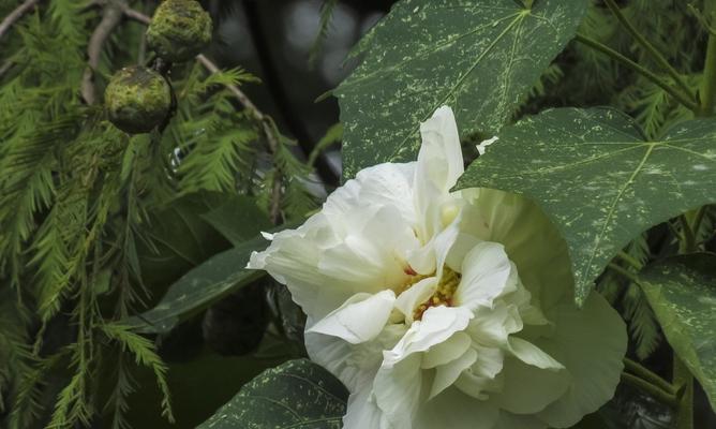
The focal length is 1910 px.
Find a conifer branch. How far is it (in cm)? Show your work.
Location: (252, 111)
Edges: (128, 8), (280, 220)
Apparent span = sqrt((280 - 128)**2 + (220 - 8)**2) = 261 px
True span ~ 10.7 cm
Depth = focal length * true span / apparent span = 1910 * 10.7 / 261 = 78.3 cm
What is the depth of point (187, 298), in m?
0.679
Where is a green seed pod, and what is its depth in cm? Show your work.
Location: (137, 99)
Edges: (112, 121), (163, 77)
Apparent span = sqrt((163 - 112)**2 + (121 - 77)**2) = 67 px
True span ~ 2.4 cm
Depth = focal length * true span / apparent span = 1910 * 2.4 / 67 = 68.4 cm
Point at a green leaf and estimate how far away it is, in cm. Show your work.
Location: (204, 286)
Edges: (137, 331), (296, 224)
Apparent span = sqrt((296 - 137)**2 + (331 - 224)**2) = 192 px
True span ~ 6.8 cm
Depth = focal length * true span / apparent span = 1910 * 6.8 / 192 = 67.6 cm
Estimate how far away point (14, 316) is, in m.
0.747
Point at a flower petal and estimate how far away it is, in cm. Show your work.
Location: (436, 171)
Edges: (427, 241), (445, 106)
Apparent span = sqrt((445 - 427)**2 + (241 - 106)**2) = 136 px
True span ~ 4.0 cm
Depth = focal length * true span / apparent span = 1910 * 4.0 / 136 = 56.2 cm
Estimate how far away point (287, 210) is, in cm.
76.5
